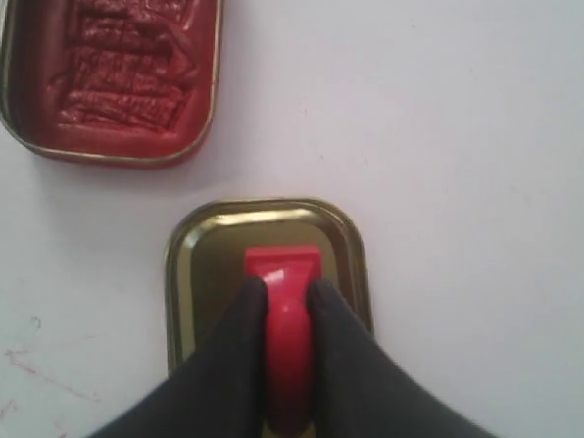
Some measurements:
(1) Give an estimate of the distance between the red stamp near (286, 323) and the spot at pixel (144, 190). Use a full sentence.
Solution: Measured point to point, the red stamp near (286, 323) and the spot at pixel (144, 190) are 12.3 centimeters apart.
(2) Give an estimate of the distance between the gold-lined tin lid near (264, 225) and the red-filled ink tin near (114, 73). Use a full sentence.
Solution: Measured point to point, the gold-lined tin lid near (264, 225) and the red-filled ink tin near (114, 73) are 8.8 centimeters apart.
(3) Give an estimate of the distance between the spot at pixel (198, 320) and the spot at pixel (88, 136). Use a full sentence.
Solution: Measured point to point, the spot at pixel (198, 320) and the spot at pixel (88, 136) are 8.6 centimeters apart.
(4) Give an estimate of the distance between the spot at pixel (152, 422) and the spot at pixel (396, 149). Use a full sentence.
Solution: Measured point to point, the spot at pixel (152, 422) and the spot at pixel (396, 149) are 18.0 centimeters apart.
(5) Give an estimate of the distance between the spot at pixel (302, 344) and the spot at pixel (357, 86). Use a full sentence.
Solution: Measured point to point, the spot at pixel (302, 344) and the spot at pixel (357, 86) are 15.2 centimeters apart.
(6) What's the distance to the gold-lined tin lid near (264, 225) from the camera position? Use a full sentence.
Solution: Judging by eye, the gold-lined tin lid near (264, 225) is 20.6 centimeters from the camera.
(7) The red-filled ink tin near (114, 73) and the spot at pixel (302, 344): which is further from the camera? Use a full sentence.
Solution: Out of the red-filled ink tin near (114, 73) and the spot at pixel (302, 344), the one further from the camera is the red-filled ink tin near (114, 73).
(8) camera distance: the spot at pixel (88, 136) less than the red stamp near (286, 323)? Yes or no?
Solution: No
